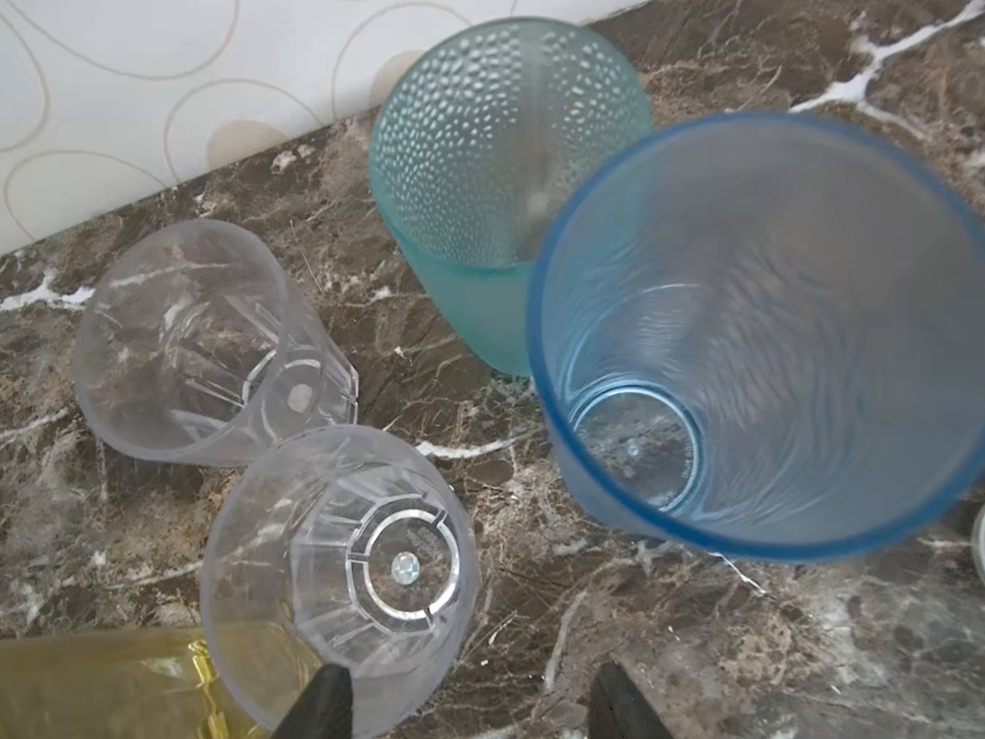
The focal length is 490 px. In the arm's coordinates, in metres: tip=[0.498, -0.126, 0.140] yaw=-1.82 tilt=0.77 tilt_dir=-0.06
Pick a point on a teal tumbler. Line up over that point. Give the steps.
Teal tumbler: at (521, 102)
Going straight down, the gripper lands at: (521, 620)
Error right in the image: about 0.013 m
Error up in the image: about 0.151 m
Image right, in the arm's axes = (cos(yaw), sin(yaw)) = (cos(-1.82), sin(-1.82)) = (-0.247, -0.969)
Image up, in the arm's axes = (-sin(yaw), cos(yaw)) = (0.969, -0.247)
Move = error right * image right + error up * image up = 0.013 * (-0.247, -0.969) + 0.151 * (0.969, -0.247) = (0.143, -0.050) m
Goal = tip + move = (0.498, -0.126) + (0.143, -0.050) = (0.641, -0.176) m
Length of the move = sqrt(0.143^2 + (-0.050)^2) = 0.151 m
Already lined up (within 0.02 m)? 0.151 >= 0.02, so no
